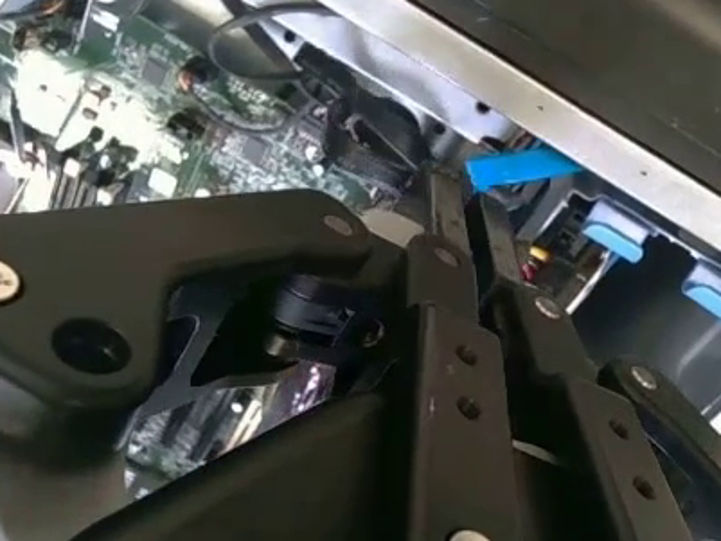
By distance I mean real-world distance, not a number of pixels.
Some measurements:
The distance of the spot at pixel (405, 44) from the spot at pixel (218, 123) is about 212 millimetres.
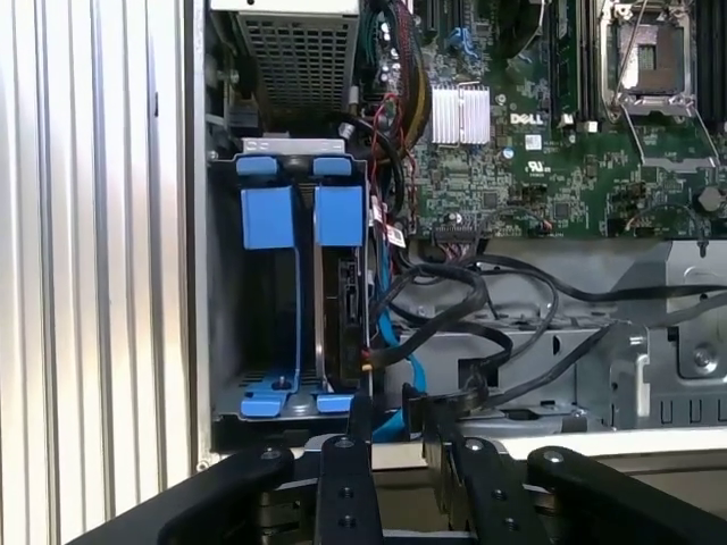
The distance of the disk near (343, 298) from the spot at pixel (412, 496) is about 89 millimetres.
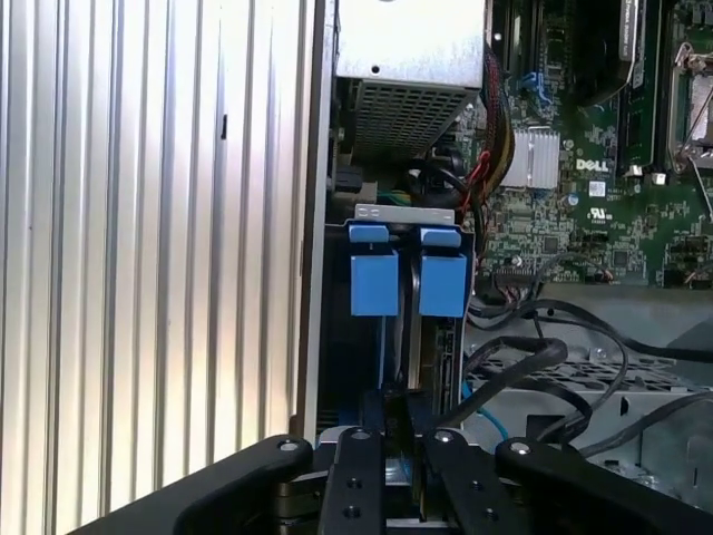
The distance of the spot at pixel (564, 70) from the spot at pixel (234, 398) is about 356 millimetres.
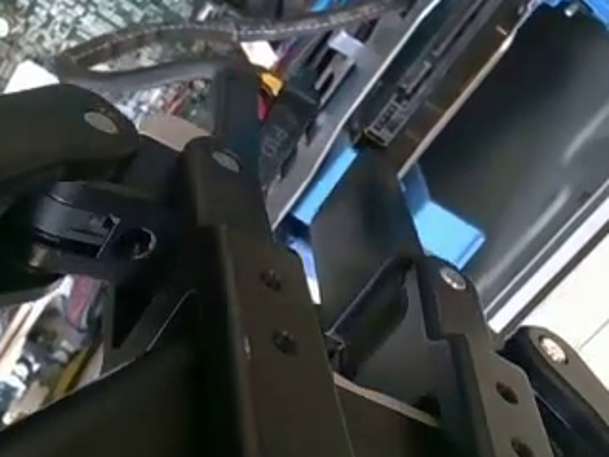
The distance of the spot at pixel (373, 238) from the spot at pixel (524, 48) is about 193 millimetres.
